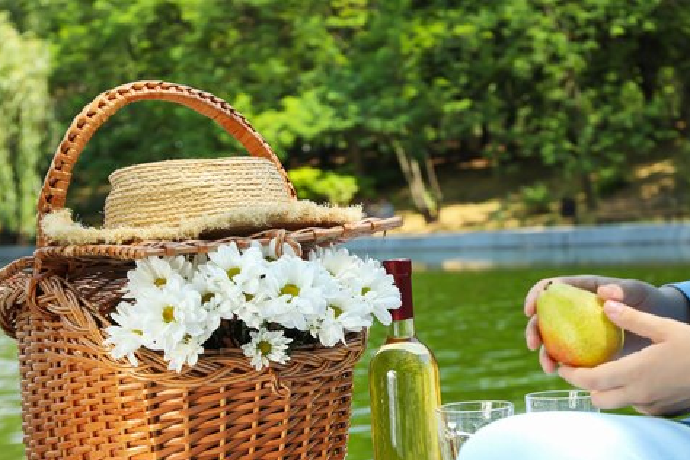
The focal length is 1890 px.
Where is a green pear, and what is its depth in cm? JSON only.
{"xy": [577, 326], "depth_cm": 177.9}
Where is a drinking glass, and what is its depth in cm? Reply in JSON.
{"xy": [466, 424], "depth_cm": 206.6}
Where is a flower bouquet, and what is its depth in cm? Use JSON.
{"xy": [249, 302], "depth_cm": 209.2}
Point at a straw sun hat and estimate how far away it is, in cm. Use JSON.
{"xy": [197, 203], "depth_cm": 227.5}
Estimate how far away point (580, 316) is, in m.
1.78
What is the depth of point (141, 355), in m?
2.09
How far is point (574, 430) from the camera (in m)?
1.63
